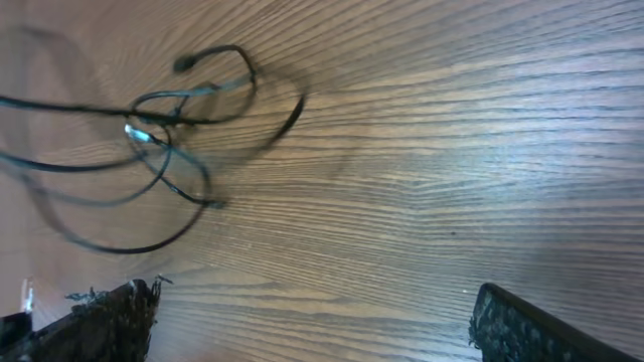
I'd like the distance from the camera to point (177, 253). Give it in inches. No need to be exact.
16 inches

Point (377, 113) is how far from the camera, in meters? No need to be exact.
0.24 meters

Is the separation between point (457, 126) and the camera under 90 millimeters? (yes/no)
no

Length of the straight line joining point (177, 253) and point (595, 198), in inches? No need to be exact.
16 inches

